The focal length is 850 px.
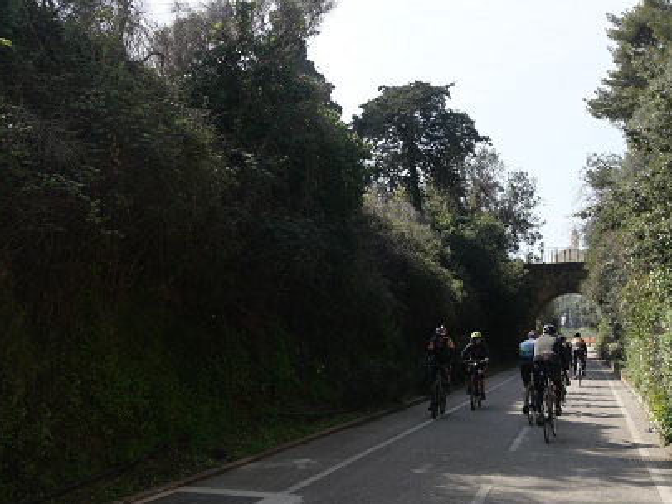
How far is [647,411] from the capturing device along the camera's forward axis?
19.1 meters

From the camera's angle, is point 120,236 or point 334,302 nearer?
point 120,236

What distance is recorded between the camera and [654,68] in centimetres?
3583

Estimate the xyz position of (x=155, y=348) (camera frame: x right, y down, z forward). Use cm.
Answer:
(-284, 152, 1372)

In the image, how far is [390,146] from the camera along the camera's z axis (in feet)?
170

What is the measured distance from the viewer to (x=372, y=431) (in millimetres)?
16454

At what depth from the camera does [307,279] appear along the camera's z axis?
18250 millimetres

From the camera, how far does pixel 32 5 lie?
1214cm

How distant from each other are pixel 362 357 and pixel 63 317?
43.5 ft

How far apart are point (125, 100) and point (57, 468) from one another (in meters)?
4.75

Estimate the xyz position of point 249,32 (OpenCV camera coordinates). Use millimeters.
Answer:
(-1871, -4772, 18278)

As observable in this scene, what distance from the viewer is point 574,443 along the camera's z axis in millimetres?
14270

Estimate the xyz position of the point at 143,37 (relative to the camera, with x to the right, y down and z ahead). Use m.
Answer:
(-3.84, -4.30, 16.96)

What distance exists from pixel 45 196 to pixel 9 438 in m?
2.61

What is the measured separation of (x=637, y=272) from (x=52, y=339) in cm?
1416

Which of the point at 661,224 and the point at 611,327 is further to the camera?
the point at 611,327

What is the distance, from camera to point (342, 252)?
63.8 ft

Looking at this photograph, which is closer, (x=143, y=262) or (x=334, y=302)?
(x=143, y=262)

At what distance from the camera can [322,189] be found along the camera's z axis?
64.3 ft

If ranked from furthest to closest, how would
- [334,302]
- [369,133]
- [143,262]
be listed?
[369,133] > [334,302] > [143,262]

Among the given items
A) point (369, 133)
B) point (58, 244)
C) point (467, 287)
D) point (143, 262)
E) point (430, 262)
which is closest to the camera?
point (58, 244)

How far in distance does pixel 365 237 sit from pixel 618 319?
14480 millimetres

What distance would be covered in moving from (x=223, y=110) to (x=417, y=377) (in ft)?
35.3
